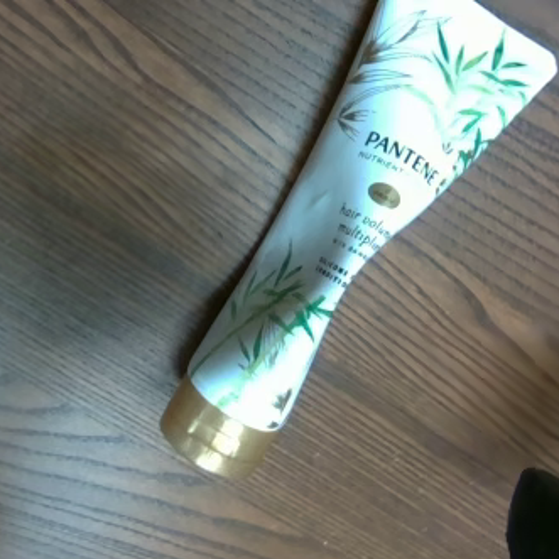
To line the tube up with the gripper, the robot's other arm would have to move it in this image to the left.
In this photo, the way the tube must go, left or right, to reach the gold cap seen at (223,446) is left.
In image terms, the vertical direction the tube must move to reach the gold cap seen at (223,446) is down.
